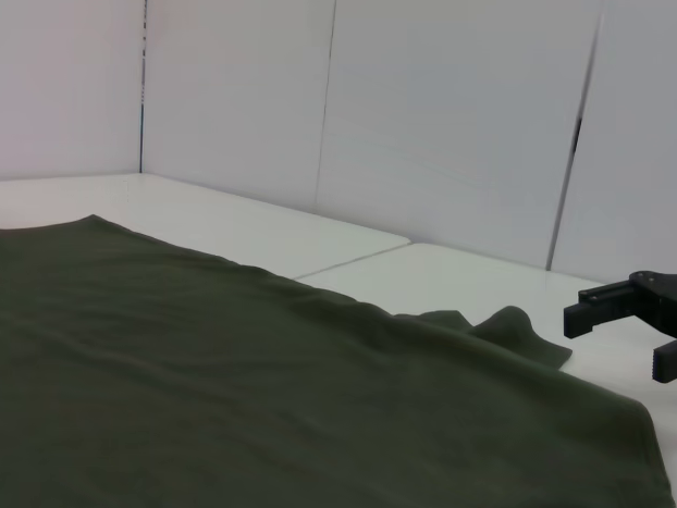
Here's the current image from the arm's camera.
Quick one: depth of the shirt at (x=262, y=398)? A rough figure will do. 44 centimeters
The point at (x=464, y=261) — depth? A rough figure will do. 88 centimeters
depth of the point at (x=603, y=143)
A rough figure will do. 83 centimeters
